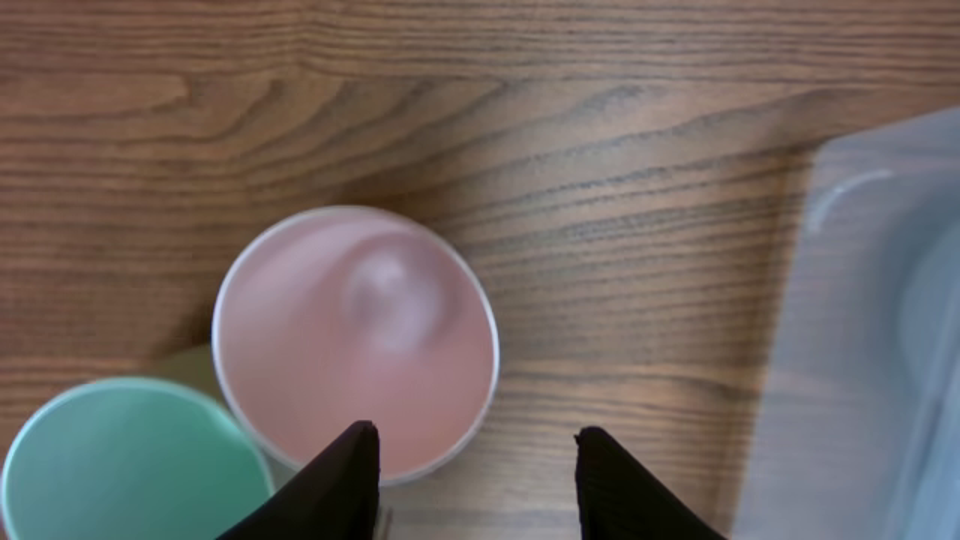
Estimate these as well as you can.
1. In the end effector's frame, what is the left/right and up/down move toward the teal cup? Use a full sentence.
The end effector points straight at the teal cup after shifting 0.118 metres to the left and 0.060 metres down.
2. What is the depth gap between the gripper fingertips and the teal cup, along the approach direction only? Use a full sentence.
Counting only the direction the gripper points, the teal cup is ahead of the jaw tips by 0.048 metres.
